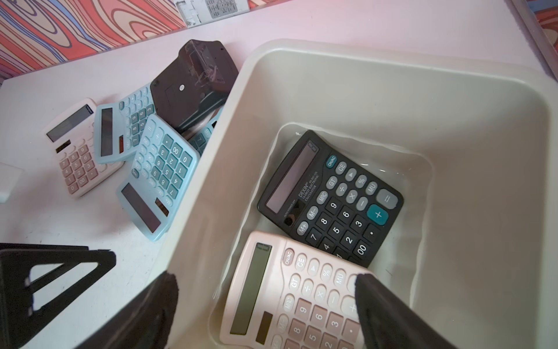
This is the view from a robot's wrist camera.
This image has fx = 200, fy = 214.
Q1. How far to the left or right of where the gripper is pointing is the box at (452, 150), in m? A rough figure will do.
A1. Probably 0.17 metres right.

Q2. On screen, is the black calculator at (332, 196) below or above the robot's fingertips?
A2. The black calculator at (332, 196) appears above the robot's fingertips in the 2D image.

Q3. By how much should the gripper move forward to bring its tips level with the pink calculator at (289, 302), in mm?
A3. About 69 millimetres along the axis.

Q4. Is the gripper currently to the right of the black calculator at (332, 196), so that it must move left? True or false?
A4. false

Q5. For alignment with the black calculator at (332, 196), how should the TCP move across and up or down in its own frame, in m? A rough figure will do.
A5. Shift 0.08 metres right and 0.04 metres down.

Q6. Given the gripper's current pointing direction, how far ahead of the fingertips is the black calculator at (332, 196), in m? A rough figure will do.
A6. I'd say 0.14 metres.

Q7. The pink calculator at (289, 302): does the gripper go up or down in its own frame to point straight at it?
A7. It's down in the gripper's frame.

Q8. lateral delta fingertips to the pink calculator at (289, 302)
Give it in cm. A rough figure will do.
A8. For the pink calculator at (289, 302): 2 centimetres right.

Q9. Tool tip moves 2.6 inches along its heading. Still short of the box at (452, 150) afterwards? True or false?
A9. true

